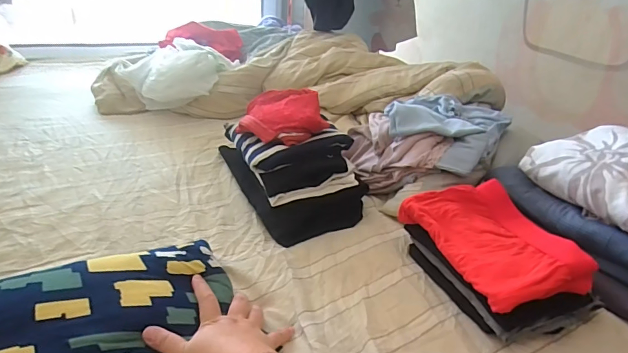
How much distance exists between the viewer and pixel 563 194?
1.973 ft

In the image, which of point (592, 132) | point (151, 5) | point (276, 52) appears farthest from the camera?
point (151, 5)

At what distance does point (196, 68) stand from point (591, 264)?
0.92 metres

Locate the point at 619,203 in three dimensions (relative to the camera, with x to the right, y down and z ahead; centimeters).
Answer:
(39.4, 3.5, 52.6)

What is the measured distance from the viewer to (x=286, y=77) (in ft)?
3.54

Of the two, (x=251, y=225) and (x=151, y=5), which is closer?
(x=251, y=225)

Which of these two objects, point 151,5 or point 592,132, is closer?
point 592,132

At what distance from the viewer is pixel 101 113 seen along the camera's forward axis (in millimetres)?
1110

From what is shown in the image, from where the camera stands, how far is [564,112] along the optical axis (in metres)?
0.75

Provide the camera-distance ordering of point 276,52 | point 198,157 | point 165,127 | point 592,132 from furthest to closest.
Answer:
point 276,52 > point 165,127 > point 198,157 > point 592,132

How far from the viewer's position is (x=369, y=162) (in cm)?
80.1

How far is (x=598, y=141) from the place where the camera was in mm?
622

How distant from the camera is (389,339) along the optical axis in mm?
501

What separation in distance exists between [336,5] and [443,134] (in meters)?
0.68

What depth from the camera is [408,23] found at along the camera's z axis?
4.016ft

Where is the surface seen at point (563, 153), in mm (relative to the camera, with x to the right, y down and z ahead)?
(379, -35, 621)

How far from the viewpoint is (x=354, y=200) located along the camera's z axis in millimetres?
705

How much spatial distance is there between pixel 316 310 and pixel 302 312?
2.0 cm

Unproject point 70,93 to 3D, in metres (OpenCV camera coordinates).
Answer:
(-0.749, -0.256, 1.256)

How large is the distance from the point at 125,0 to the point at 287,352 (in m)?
2.11

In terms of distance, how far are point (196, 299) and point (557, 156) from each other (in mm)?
557

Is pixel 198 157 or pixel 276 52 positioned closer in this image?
pixel 198 157

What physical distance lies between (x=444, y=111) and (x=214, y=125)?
59.6 centimetres
